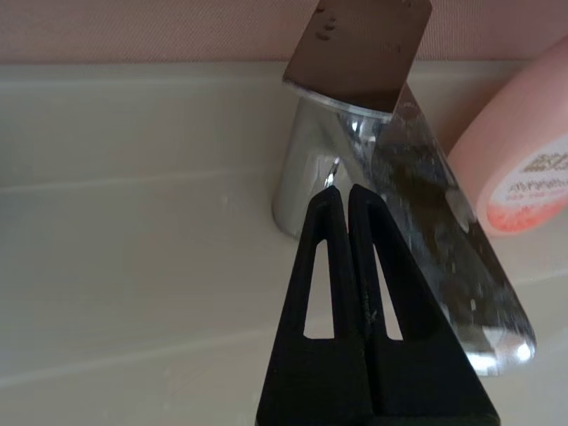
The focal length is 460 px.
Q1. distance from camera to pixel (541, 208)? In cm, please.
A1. Roughly 29 cm.

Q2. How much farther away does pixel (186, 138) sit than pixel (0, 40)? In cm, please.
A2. Roughly 6 cm.

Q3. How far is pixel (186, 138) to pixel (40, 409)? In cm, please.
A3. Roughly 17 cm.

